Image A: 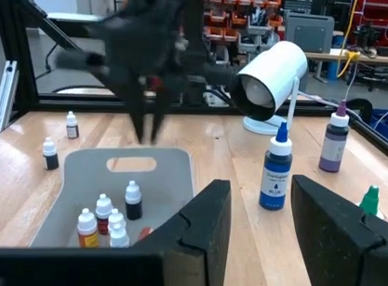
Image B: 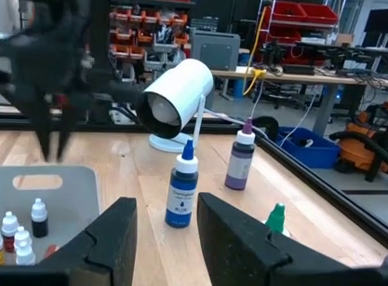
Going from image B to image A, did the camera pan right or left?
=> Left.
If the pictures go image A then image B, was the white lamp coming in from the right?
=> Yes.
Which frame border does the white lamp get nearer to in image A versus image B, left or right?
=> Right.
